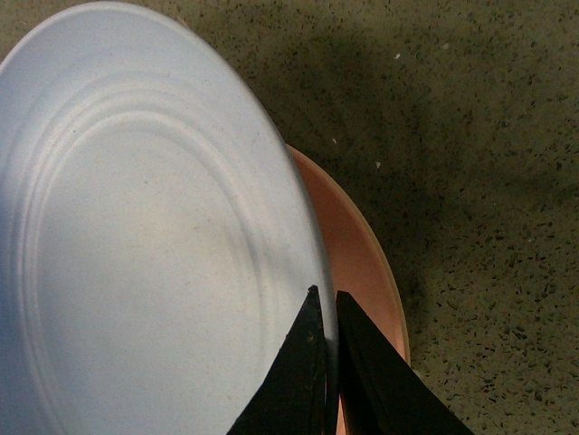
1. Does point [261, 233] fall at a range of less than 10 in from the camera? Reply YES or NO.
YES
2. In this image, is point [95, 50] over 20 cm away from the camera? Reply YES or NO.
NO
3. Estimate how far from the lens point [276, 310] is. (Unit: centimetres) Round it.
12 cm
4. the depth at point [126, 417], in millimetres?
150 mm
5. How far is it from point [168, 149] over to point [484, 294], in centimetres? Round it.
14 cm
